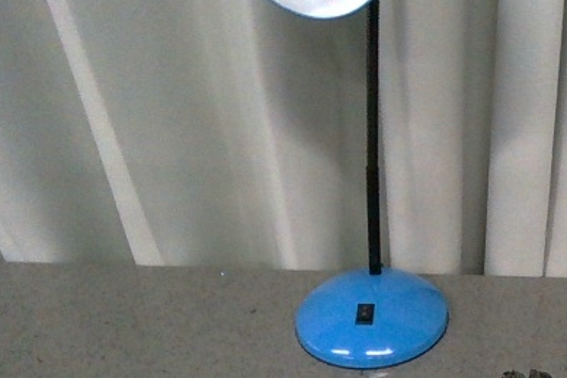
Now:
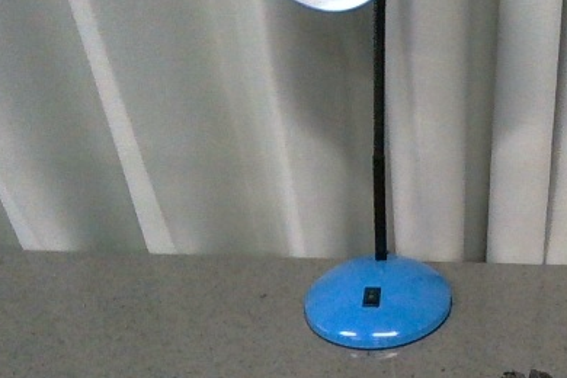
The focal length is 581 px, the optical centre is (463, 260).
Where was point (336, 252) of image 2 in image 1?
[329, 264]
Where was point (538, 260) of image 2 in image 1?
[537, 273]
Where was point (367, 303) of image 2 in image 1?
[360, 319]
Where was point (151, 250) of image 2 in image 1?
[138, 262]
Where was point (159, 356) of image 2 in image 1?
[143, 377]
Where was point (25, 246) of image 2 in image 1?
[7, 257]
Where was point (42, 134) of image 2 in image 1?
[24, 142]
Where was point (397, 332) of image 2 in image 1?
[392, 350]
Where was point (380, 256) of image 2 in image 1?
[374, 270]
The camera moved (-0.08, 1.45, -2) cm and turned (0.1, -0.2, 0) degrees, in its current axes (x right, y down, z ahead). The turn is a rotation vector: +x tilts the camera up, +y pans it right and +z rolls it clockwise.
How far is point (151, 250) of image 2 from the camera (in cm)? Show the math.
In image 1: (138, 262)
Lens distortion: small
Corrected for the turn = (138, 262) rotated by (-0.1, 0.2, 0) degrees = (141, 263)
Disparity in y = 263 − 250 = 13 px
Pixels from centre = 263 − 260 = 3 px
Depth = (focal length × move down − pixels from centre × move ahead) / disparity = (581 × 1.45 − 3 × (-2)) / 13 = (842.45 − (-6)) / 13 = 848.45 / 13 = 65.3 cm
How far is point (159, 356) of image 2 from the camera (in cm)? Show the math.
In image 1: (143, 377)
Lens distortion: small
Corrected for the turn = (143, 377) rotated by (-0.1, 0.2, 0) degrees = (146, 378)
Disparity in y = 378 − 356 = 22 px
Pixels from centre = 378 − 260 = 118 px
Depth = (focal length × move down − pixels from centre × move ahead) / disparity = (581 × 1.45 − 118 × (-2)) / 22 = (842.45 − (-236)) / 22 = 1078.45 / 22 = 49.0 cm
